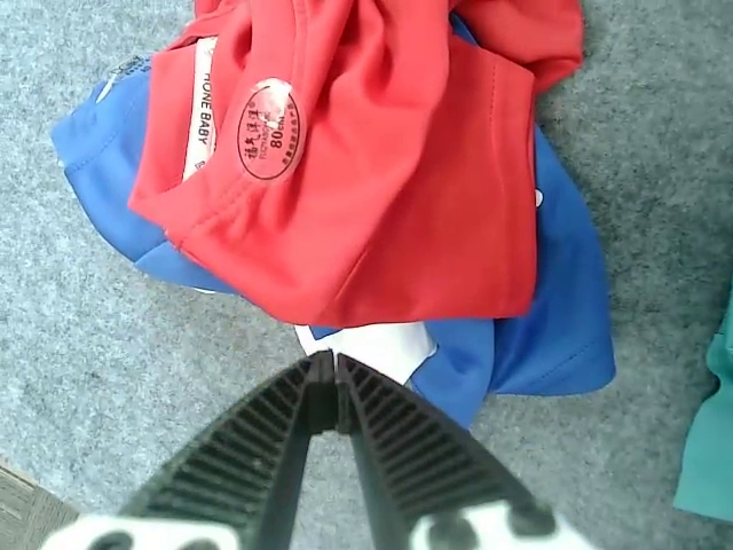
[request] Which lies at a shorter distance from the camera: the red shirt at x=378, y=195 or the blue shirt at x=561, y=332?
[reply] the red shirt
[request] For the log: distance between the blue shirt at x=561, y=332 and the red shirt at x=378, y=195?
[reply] about 11.2 cm
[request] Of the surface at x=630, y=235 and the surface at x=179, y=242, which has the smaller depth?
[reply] the surface at x=179, y=242
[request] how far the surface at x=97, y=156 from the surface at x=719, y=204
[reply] about 29.0 cm
